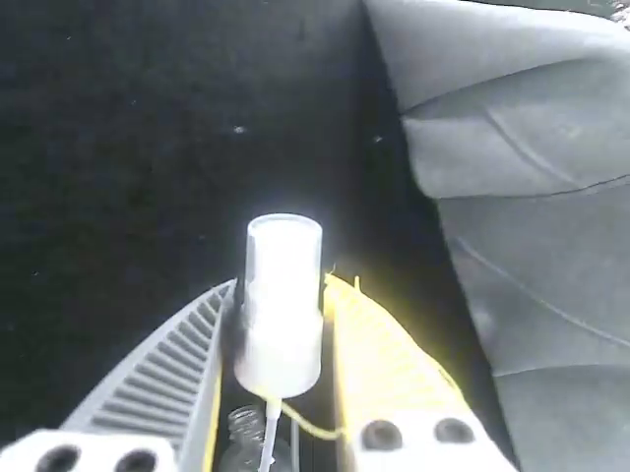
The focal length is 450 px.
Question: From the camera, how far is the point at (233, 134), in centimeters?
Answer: I'd estimate 31.6 centimeters.

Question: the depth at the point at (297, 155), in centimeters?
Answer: Depth: 35.6 centimeters.

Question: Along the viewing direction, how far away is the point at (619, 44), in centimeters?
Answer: I'd say 28.2 centimeters.

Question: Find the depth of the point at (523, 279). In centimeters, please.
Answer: The depth is 42.4 centimeters.

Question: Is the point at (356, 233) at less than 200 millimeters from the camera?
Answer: no

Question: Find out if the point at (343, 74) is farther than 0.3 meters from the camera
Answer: yes

